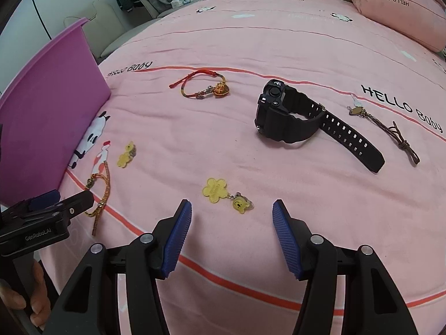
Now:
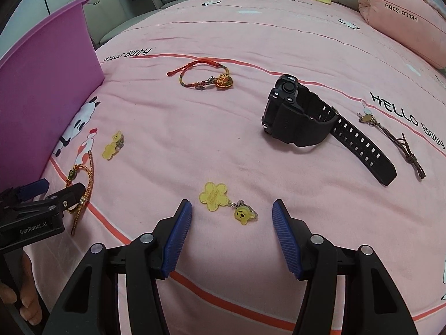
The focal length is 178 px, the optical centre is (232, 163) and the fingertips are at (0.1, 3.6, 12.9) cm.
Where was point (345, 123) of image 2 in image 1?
[332, 118]
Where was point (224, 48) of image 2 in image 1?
[221, 56]
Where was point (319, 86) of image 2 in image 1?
[310, 85]
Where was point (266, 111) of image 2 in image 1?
[257, 114]
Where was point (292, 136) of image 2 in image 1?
[282, 135]
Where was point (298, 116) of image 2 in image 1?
[284, 117]
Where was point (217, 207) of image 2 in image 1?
[218, 199]
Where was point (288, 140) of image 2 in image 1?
[278, 138]
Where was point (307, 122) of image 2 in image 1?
[292, 122]
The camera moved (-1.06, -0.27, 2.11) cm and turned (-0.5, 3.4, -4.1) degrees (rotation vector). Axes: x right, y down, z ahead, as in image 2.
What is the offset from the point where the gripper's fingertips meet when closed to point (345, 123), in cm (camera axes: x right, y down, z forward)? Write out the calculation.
Same point in image 1: (332, 118)
Lens distortion: too large to triangulate
Depth by eye ≈ 13.6 cm
Right of the camera ≈ 10.4 cm
Down from the camera ≈ -3.6 cm
From the fingertips = (right, down, depth) − fingertips = (10.4, -3.6, 13.6) − (0.1, 3.6, 12.9) = (10.3, -7.2, 0.7) cm
Between the fingers? no
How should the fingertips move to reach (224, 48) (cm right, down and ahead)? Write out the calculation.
Same point in image 1: (221, 56)
Lens distortion: too large to triangulate
Depth by eye ≈ 25.1 cm
Right of the camera ≈ -1.3 cm
Down from the camera ≈ -19.1 cm
From the fingertips = (right, down, depth) − fingertips = (-1.3, -19.1, 25.1) − (0.1, 3.6, 12.9) = (-1.4, -22.7, 12.2) cm
Between the fingers? no
